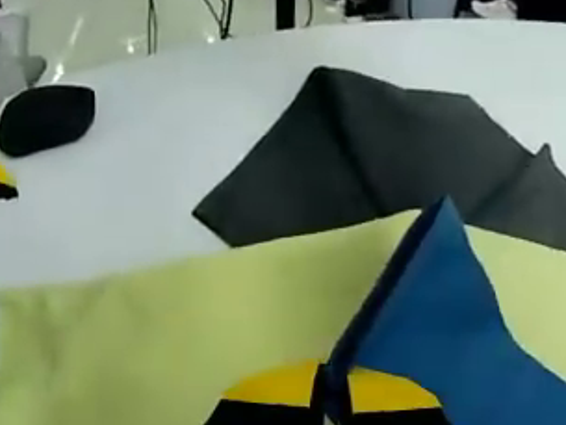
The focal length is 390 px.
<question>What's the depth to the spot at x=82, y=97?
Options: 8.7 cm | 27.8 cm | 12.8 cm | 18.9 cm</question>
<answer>27.8 cm</answer>
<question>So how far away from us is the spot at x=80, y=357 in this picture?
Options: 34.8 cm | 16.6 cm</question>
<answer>16.6 cm</answer>
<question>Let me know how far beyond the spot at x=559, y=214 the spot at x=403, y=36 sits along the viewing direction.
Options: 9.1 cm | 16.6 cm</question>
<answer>16.6 cm</answer>
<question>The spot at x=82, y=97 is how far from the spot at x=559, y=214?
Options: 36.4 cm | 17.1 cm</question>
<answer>36.4 cm</answer>
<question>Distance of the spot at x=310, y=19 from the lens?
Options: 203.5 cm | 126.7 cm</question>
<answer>203.5 cm</answer>
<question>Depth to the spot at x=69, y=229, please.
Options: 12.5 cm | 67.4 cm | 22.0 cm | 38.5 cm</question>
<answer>22.0 cm</answer>
